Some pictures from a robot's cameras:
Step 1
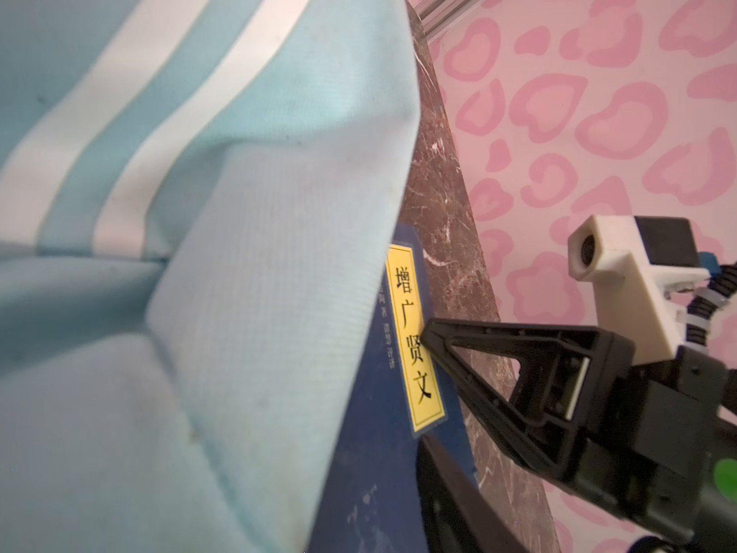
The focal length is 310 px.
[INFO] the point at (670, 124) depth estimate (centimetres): 35
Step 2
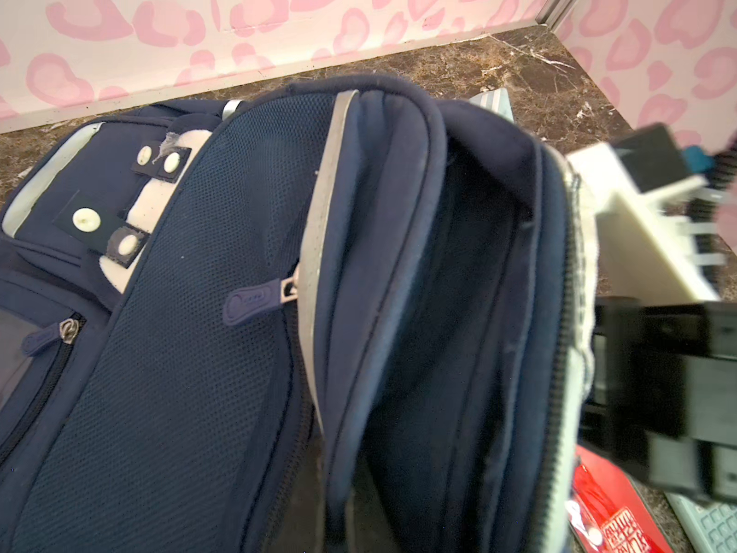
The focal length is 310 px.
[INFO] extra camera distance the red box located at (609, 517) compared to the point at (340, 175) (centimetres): 22
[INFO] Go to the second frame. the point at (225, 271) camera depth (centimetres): 14
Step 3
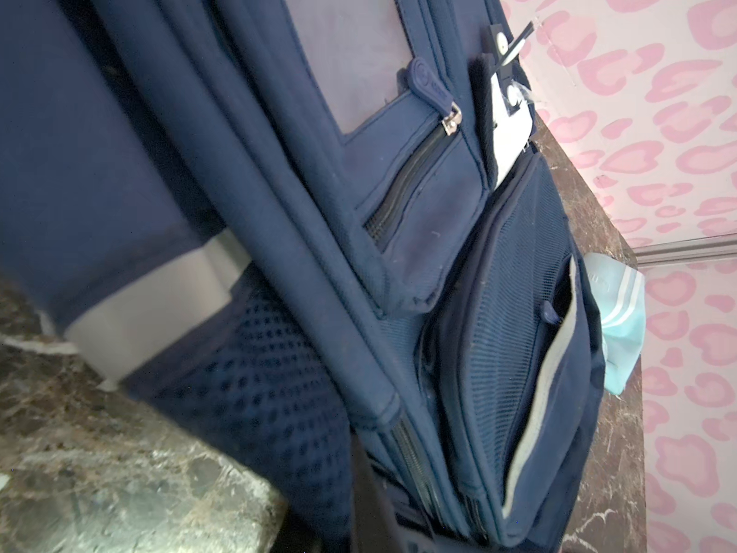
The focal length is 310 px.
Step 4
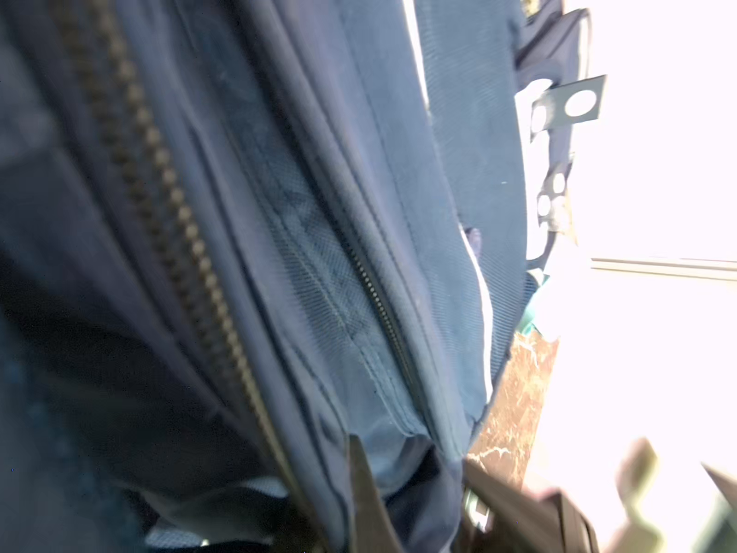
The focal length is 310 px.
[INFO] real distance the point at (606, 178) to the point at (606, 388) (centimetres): 41
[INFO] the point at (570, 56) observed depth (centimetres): 23
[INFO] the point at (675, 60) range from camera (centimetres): 45
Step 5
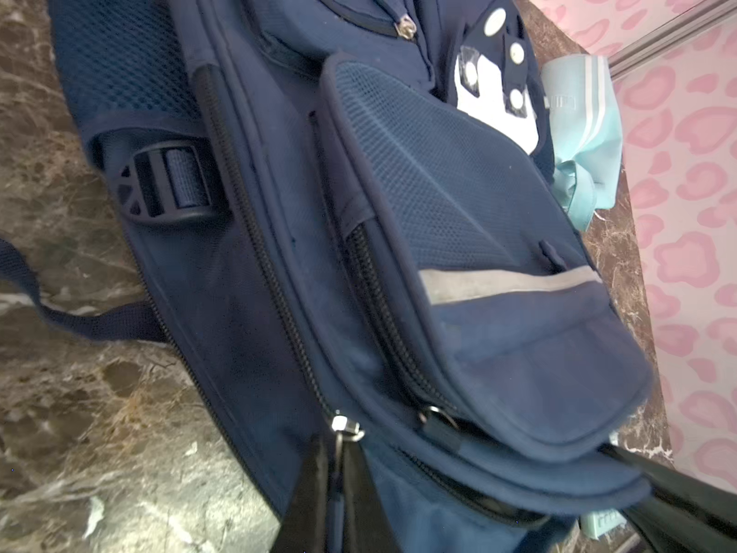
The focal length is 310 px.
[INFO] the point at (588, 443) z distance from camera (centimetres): 11
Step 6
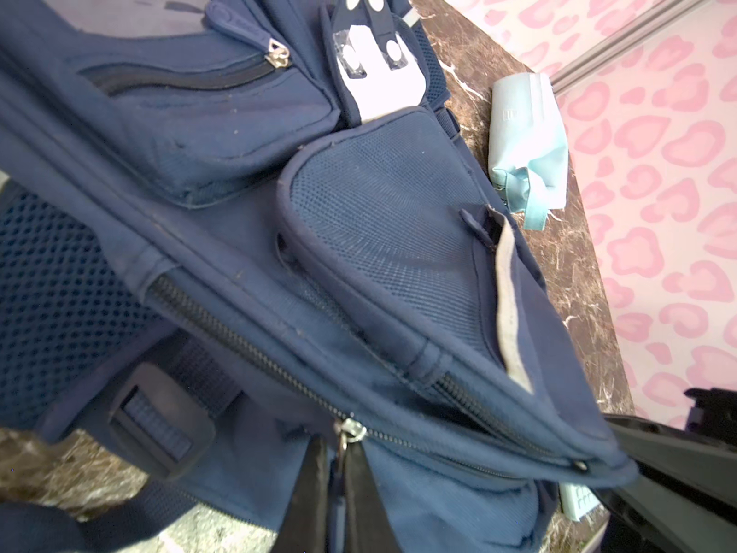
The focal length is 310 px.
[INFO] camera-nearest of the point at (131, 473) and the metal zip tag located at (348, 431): metal zip tag located at (348, 431)
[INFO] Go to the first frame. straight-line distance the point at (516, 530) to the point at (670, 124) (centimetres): 40
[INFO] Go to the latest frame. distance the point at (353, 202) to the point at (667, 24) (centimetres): 83
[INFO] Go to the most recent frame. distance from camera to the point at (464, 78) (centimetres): 47
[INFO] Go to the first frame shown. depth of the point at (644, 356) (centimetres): 16
